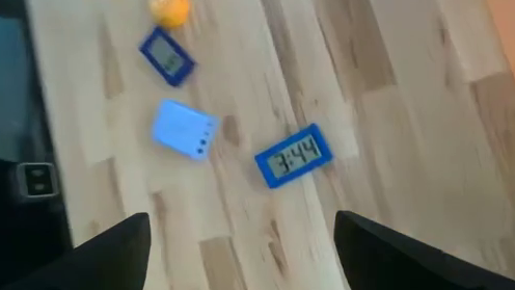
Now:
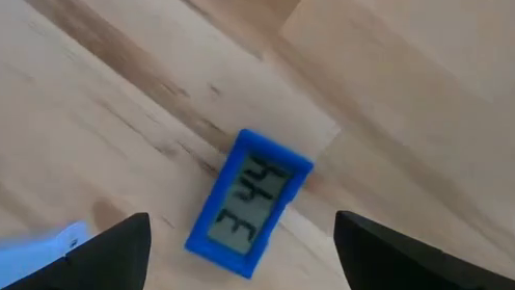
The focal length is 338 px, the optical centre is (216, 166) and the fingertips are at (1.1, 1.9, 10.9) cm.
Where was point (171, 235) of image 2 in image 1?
[252, 149]
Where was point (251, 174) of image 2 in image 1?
[304, 145]
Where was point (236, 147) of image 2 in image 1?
[306, 129]
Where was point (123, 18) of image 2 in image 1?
[300, 46]
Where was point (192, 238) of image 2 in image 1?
[259, 156]
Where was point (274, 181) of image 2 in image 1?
[311, 154]
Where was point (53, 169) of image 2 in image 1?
[223, 89]
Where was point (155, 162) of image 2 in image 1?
[267, 114]
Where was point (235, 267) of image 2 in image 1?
[268, 179]
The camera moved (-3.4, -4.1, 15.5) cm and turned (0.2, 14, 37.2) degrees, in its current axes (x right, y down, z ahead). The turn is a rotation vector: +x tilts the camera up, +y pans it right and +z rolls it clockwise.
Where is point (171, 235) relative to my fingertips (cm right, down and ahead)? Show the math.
Same point in image 1: (252, 149)
Lens distortion: small
Corrected for the turn = (252, 149) rotated by (-0.2, -14, -37.2) degrees = (157, 158)
Disparity in y = 158 - 235 = -77 px
Pixels from centre = 158 - 166 = -8 px
Depth = (focal length * move down - pixels from centre * move ahead) / disparity = (338 * (-4.1) - (-8) * 15.5) / (-77) = (-1385.8 - (-124)) / (-77) = -1261.8 / (-77) = 16.4 cm
Right of the camera = (x - centre x) * depth / focal length = (171 - 216) * 16.4 / 338 = -2.2 cm
Down from the camera = (y - centre y) * depth / focal length = (235 - 166) * 16.4 / 338 = 3.3 cm
From the fingertips = (right, down, depth) - fingertips = (-2.2, 3.3, 16.4) - (1.1, 1.9, 10.9) = (-3.3, 1.4, 5.5) cm
Between the fingers? no
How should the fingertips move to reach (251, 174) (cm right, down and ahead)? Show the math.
Same point in image 1: (304, 145)
Lens distortion: small
Corrected for the turn = (304, 145) rotated by (-0.2, -14, -37.2) degrees = (196, 125)
Disparity in x = 196 - 251 = -55 px
Pixels from centre = 196 - 216 = -20 px
Depth = (focal length * move right - pixels from centre * move ahead) / disparity = (338 * (-3.4) - (-20) * 15.5) / (-55) = (-1149.2 - (-310)) / (-55) = -839.2 / (-55) = 15.3 cm
Right of the camera = (x - centre x) * depth / focal length = (251 - 216) * 15.3 / 338 = 1.6 cm
Down from the camera = (y - centre y) * depth / focal length = (174 - 166) * 15.3 / 338 = 0.4 cm
From the fingertips = (right, down, depth) - fingertips = (1.6, 0.4, 15.3) - (1.1, 1.9, 10.9) = (0.5, -1.5, 4.4) cm
Between the fingers? no
